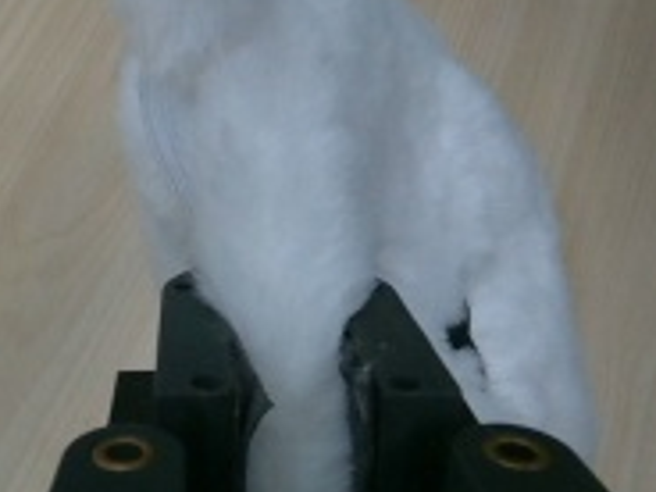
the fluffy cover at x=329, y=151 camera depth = 10.5 centimeters
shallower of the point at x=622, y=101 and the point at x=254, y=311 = the point at x=254, y=311
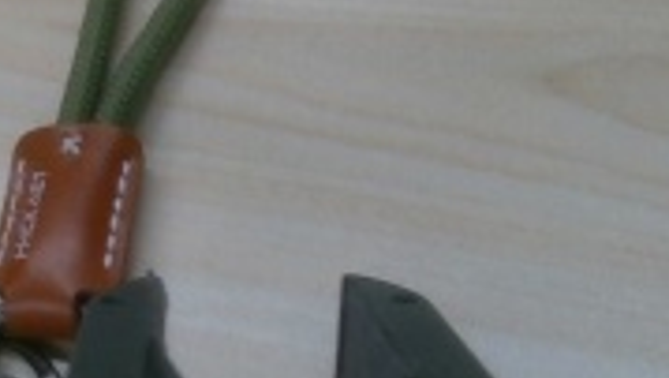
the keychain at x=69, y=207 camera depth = 13.8 centimeters
